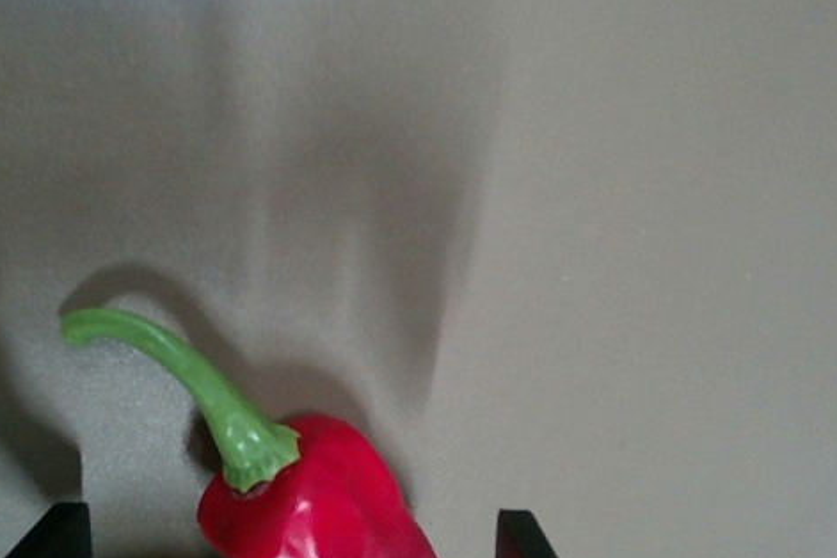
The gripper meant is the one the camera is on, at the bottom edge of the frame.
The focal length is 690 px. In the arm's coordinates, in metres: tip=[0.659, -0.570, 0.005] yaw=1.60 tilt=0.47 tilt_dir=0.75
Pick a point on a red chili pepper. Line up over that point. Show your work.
Red chili pepper: pixel (302, 510)
Going straight down, the gripper lands at: (294, 548)
Offset right in the image ≈ -0.002 m
Offset up in the image ≈ 0.029 m
Image right, in the arm's axes = (cos(yaw), sin(yaw)) = (cos(1.60), sin(1.60)) = (-0.029, 1.000)
Image up, in the arm's axes = (-sin(yaw), cos(yaw)) = (-1.000, -0.029)
Move = offset right * image right + offset up * image up = -0.002 * (-0.029, 1.000) + 0.029 * (-1.000, -0.029) = (-0.029, -0.003) m
Target = tip + move = (0.659, -0.570) + (-0.029, -0.003) = (0.630, -0.573) m
Distance to move = sqrt((-0.029)^2 + (-0.003)^2) = 0.029 m
Lined up before moving (within 0.02 m)? 0.029 >= 0.02, so no
